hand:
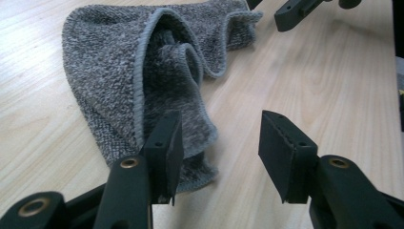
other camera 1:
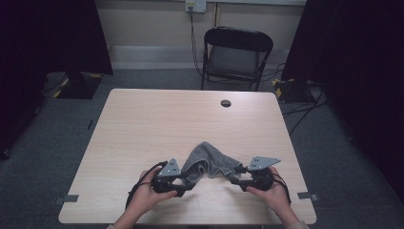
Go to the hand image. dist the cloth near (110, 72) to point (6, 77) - 0.11 meters
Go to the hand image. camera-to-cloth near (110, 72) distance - 0.11 meters
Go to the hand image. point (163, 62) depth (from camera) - 0.13 meters
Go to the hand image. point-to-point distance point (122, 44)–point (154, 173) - 0.08 meters
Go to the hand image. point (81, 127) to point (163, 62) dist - 0.07 meters
